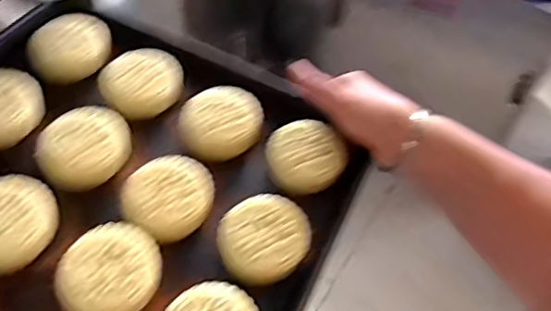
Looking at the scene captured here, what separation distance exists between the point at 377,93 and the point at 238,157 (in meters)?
0.146

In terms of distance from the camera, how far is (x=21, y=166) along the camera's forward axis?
0.452m

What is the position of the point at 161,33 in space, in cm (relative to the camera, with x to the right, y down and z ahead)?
(-40.5, -43.1, 182.2)

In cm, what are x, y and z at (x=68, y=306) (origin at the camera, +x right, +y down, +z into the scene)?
(-15.5, 11.3, 38.6)

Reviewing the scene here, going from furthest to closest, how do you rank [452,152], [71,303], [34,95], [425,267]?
[425,267]
[34,95]
[452,152]
[71,303]

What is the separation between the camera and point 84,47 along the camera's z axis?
1.759 ft

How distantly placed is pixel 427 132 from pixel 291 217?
14.2cm

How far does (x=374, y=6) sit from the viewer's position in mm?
1838

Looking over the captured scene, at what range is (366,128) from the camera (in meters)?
0.471

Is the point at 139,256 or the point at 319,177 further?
the point at 319,177

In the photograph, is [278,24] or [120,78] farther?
[278,24]

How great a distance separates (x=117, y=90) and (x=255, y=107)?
0.140m

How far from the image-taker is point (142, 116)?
0.520m

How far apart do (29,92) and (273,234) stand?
0.903ft

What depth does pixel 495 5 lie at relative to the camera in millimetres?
1559

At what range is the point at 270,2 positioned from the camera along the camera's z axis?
6.473ft

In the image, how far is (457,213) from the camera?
455 millimetres

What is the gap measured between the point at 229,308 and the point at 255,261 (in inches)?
1.79

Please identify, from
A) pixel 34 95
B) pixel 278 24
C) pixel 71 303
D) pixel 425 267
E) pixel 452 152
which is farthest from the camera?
pixel 278 24

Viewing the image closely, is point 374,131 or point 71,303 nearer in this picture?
point 71,303

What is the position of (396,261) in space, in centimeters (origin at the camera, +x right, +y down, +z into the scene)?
(37.2, 32.7, 158.7)

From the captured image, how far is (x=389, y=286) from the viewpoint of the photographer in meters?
1.596

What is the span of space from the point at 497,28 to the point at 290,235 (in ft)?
5.011
